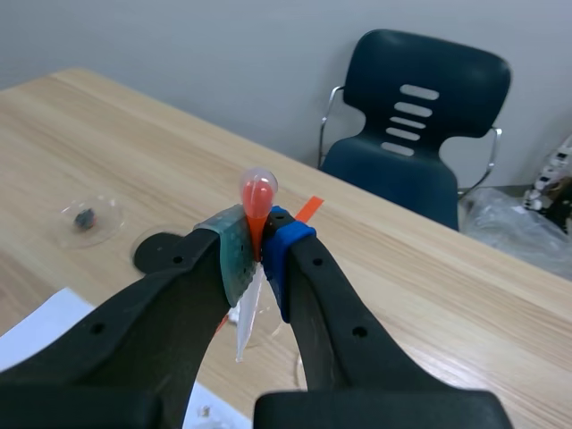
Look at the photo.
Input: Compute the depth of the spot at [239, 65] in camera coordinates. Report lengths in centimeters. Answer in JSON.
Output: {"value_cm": 108.0}
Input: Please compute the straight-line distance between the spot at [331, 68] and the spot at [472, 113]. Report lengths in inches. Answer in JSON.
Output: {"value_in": 17.6}
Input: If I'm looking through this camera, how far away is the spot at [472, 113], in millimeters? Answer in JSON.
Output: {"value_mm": 987}
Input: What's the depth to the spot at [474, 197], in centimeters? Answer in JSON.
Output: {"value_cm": 162.3}
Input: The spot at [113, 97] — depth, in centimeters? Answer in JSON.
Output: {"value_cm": 70.9}
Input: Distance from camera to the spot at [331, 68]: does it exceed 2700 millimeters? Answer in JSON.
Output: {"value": false}
